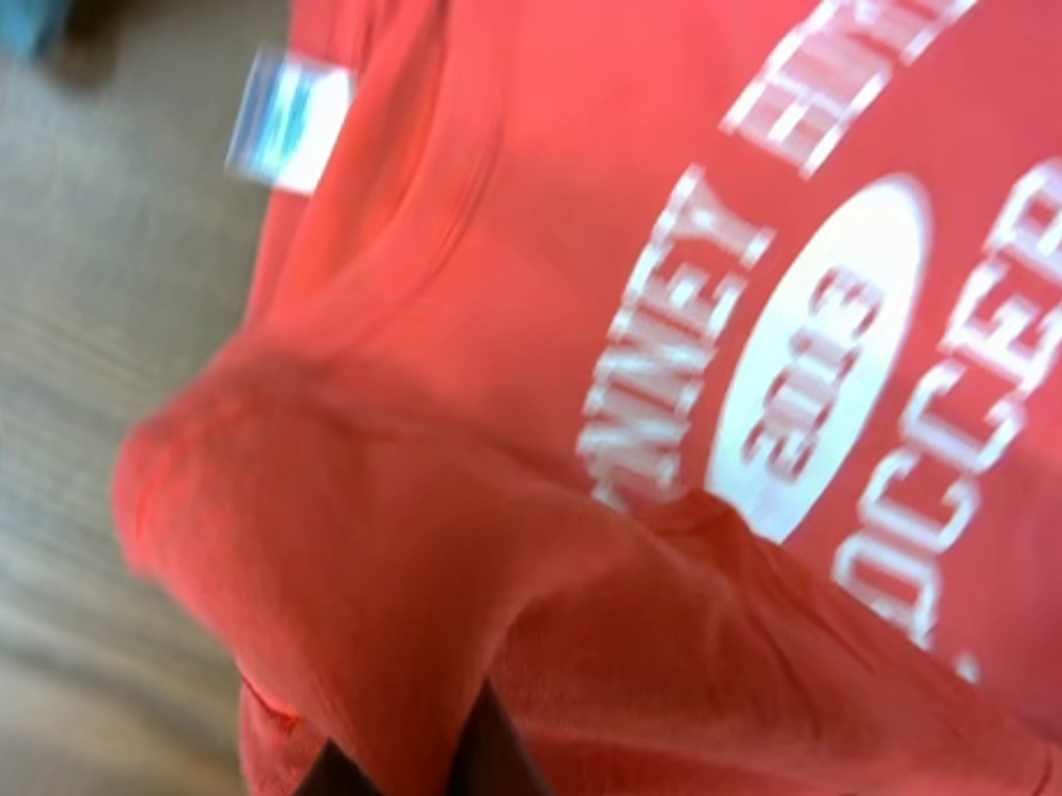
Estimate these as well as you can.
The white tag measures 3.1 centimetres across.
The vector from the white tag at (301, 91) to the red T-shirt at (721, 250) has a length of 15.4 centimetres.
